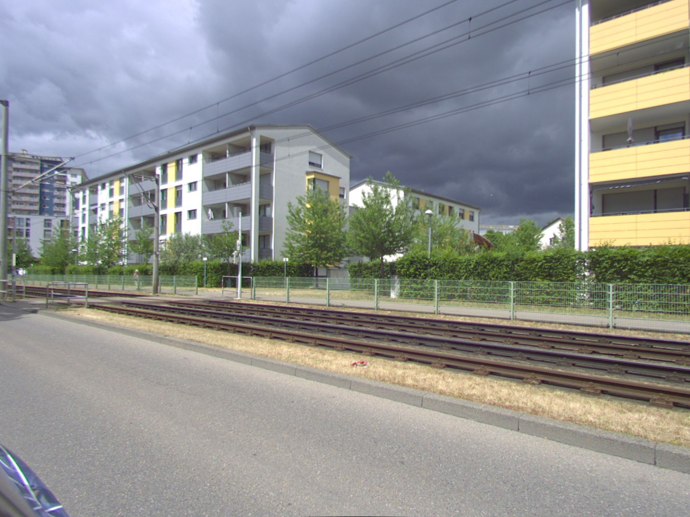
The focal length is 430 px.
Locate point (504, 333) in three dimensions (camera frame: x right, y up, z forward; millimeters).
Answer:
(4011, -1830, 10666)

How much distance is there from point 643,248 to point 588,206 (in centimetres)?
441

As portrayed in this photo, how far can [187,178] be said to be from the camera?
44371 mm

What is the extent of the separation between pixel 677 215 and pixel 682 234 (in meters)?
0.71

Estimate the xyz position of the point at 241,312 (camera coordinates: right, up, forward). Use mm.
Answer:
(-3836, -1940, 16118)

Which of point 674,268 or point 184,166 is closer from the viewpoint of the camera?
point 674,268

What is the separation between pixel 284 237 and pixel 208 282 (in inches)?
324

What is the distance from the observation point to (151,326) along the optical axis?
37.5 feet

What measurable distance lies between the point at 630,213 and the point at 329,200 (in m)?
27.6

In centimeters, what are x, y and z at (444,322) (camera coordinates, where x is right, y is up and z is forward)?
(280, -176, 1203)

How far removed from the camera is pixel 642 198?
61.7 ft

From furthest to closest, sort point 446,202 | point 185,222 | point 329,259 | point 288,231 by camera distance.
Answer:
point 446,202 > point 185,222 > point 288,231 > point 329,259

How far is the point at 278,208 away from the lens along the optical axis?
3868 cm

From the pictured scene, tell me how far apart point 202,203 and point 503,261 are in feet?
108

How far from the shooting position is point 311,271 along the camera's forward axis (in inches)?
1365

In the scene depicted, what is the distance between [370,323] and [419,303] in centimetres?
635

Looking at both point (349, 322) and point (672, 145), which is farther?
point (672, 145)

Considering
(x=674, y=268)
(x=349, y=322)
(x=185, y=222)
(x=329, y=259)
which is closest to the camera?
(x=349, y=322)

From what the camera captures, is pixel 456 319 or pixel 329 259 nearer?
pixel 456 319

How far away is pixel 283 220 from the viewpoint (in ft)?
129

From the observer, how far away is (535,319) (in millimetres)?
11772

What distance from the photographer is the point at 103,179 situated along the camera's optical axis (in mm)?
59470

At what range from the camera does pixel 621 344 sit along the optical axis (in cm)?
890
